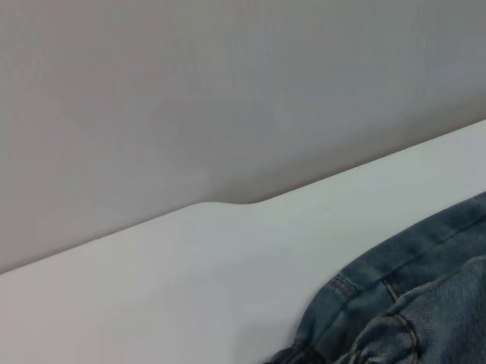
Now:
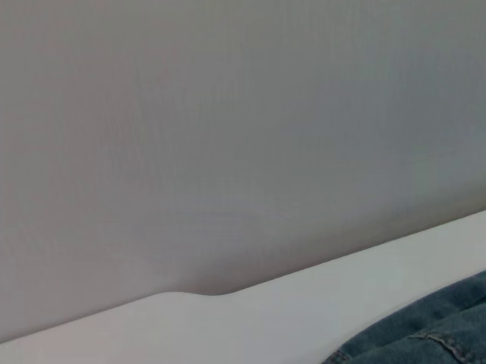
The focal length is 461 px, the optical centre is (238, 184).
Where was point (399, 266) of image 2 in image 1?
[421, 172]
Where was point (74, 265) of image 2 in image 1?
[121, 184]
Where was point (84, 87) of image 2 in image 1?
[120, 18]
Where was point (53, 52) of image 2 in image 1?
out of view
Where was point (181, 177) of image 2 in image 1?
[214, 99]
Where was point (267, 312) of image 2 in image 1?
[298, 219]
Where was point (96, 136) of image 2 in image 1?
[134, 65]
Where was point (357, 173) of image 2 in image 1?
[383, 84]
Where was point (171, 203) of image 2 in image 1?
[206, 124]
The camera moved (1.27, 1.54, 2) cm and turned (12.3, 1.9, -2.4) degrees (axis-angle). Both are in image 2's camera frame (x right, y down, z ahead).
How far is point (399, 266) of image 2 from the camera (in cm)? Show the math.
Same point in image 1: (421, 172)
Lens distortion: small
With the camera's turn undone = (421, 172) rotated by (-12.3, -1.9, 2.4) degrees = (405, 279)
Shift in y = 279 - 266 = 13 px
Pixels from centre = 279 - 184 = 95 px
Depth = (focal length × move down - pixels from centre × move ahead) / shift = (461 × 1.54 - 95 × 2) / 13 = (709.94 - 190) / 13 = 519.94 / 13 = 40.0 cm
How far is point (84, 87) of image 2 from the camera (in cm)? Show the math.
Same point in image 1: (120, 18)
Lens distortion: small
With the camera's turn undone = (120, 18) rotated by (-12.3, -1.9, 2.4) degrees = (115, 118)
Shift in x = 115 - 84 = 31 px
Pixels from centre = 115 - 238 = -123 px
Depth = (focal length × move right - pixels from centre × move ahead) / shift = (461 × 1.27 - (-123) × 2) / 31 = (585.47 - (-246)) / 31 = 831.47 / 31 = 26.8 cm
